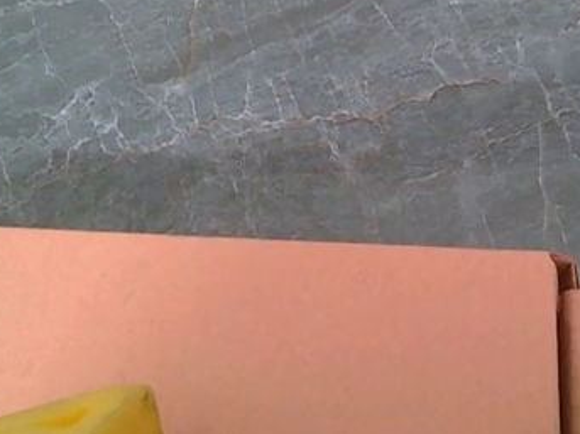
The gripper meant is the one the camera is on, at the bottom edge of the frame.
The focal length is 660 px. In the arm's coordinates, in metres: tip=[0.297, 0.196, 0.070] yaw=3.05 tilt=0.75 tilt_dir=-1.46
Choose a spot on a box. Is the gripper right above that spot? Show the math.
Box: pixel (386, 411)
Where the gripper would land: (397, 413)
Error right in the image ~ -0.002 m
Error up in the image ~ 0.001 m
Image right, in the arm's axes = (cos(yaw), sin(yaw)) = (cos(3.05), sin(3.05)) = (-0.996, 0.091)
Image up, in the arm's axes = (-sin(yaw), cos(yaw)) = (-0.091, -0.996)
Move = error right * image right + error up * image up = -0.002 * (-0.996, 0.091) + 0.001 * (-0.091, -0.996) = (0.002, -0.001) m
Goal = tip + move = (0.297, 0.196) + (0.002, -0.001) = (0.299, 0.195) m
Length of the move = sqrt(0.002**2 + (-0.001)**2) = 0.002 m
Lined up (within 0.02 m)? 0.002 < 0.02, so yes
